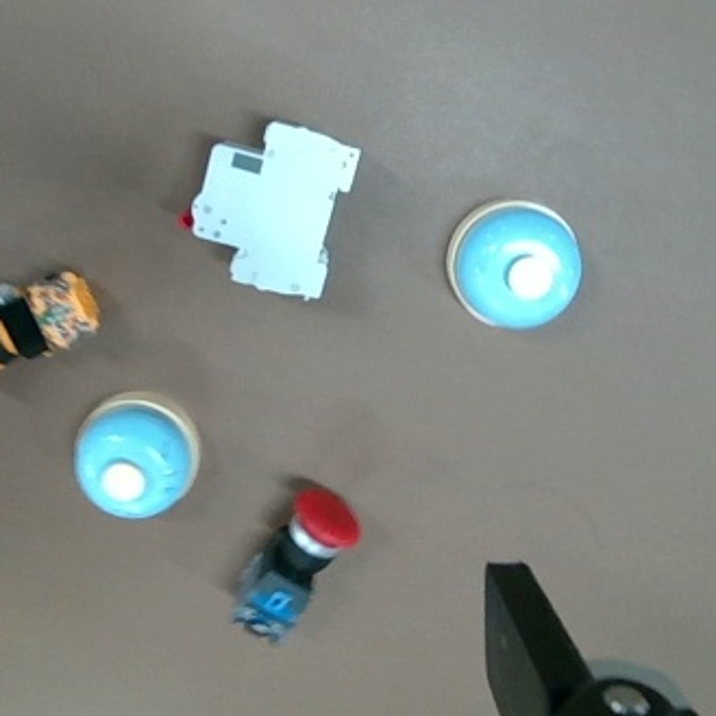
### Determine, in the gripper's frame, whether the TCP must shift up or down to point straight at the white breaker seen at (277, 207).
Up

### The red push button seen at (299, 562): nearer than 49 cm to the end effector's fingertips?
Yes

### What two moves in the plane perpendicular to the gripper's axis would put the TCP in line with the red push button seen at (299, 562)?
Right by 0.7 in, then down by 4.6 in

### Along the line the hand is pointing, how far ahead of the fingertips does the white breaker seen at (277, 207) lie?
9.3 in

